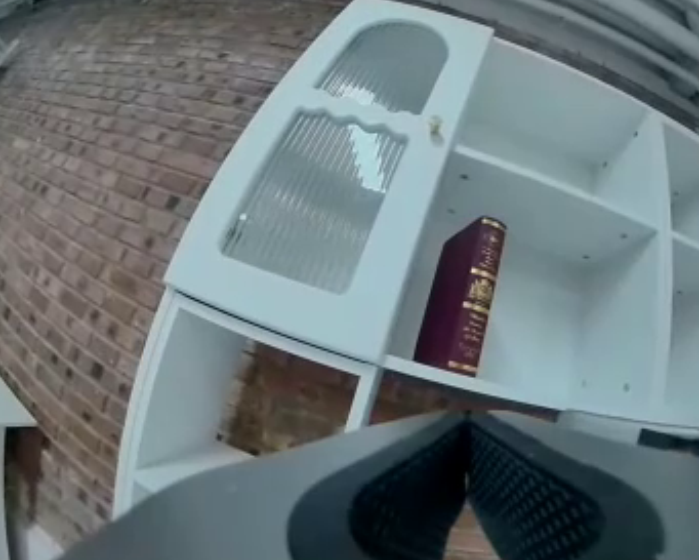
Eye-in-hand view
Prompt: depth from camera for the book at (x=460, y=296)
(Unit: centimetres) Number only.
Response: 39.5

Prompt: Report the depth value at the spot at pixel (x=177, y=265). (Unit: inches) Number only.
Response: 16.3

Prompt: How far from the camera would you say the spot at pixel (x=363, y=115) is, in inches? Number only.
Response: 17.0

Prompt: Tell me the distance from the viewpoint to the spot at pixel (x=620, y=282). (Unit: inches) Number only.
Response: 16.6

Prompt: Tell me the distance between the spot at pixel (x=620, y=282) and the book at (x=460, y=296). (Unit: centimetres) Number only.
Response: 34.5

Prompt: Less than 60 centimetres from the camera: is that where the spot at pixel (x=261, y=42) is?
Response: no

